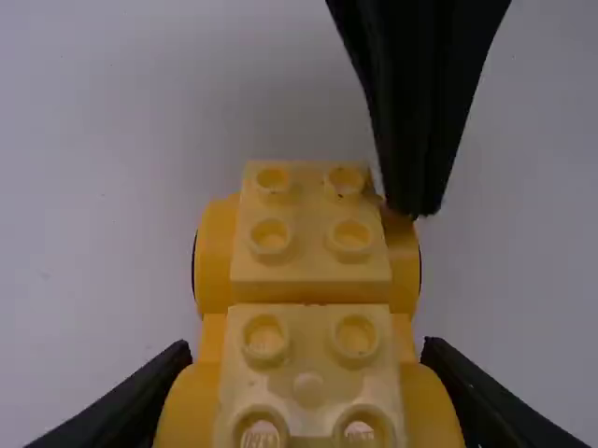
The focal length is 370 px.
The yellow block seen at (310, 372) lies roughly 3 cm from the fingertips.
